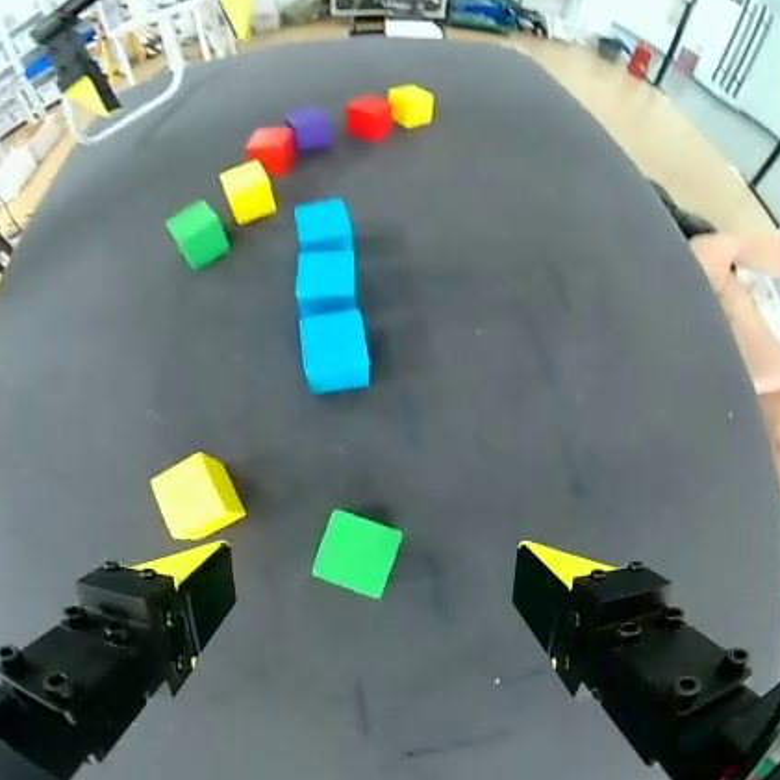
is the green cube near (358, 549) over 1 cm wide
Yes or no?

Yes

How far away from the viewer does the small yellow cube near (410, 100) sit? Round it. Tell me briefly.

The camera is 27 cm from the small yellow cube near (410, 100).

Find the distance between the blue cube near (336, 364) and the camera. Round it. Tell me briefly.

Approximately 18 cm.

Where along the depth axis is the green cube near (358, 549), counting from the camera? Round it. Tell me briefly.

Its depth is about 15 cm.

